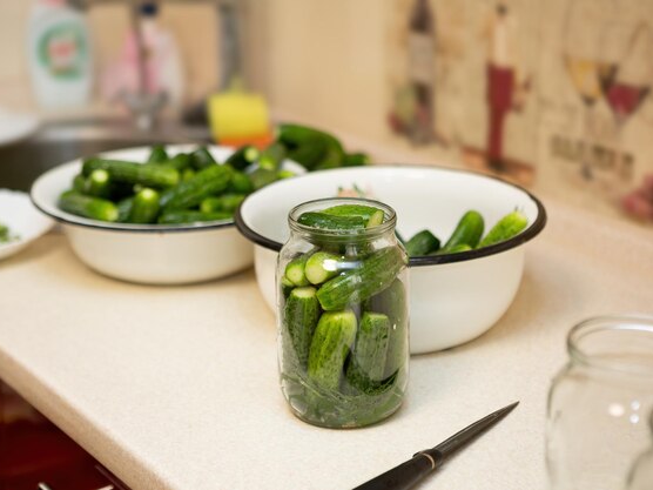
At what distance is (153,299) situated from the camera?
1257 millimetres

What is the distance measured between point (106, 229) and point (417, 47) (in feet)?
2.33

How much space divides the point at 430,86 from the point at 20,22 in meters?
1.17

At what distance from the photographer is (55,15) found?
2.15 m

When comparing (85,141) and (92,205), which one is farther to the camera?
(85,141)

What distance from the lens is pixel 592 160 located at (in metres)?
1.43

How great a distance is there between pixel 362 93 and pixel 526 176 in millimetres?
443

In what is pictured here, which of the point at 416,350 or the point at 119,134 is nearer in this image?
the point at 416,350

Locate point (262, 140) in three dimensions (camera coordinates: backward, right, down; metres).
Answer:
(-1.88, -0.12, -0.20)

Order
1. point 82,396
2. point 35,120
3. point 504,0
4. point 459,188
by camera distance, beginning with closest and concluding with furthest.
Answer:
point 82,396 < point 459,188 < point 504,0 < point 35,120

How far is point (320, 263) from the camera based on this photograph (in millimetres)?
882

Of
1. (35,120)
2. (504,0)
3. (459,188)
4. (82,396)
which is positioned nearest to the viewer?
(82,396)

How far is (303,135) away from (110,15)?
1151mm

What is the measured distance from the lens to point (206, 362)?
1086mm

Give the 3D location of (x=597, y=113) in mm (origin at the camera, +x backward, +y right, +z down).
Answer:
(-1401, 377, -183)

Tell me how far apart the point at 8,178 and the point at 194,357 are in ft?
3.53

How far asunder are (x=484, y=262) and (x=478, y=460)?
0.75 ft

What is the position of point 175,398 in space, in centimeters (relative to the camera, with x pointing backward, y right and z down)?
(-101, -15, 15)

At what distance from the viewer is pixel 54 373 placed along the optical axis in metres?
1.07

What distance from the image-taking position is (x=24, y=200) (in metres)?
1.51

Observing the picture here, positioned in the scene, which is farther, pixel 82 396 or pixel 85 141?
pixel 85 141

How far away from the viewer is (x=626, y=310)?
118 centimetres

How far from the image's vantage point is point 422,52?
1696 mm
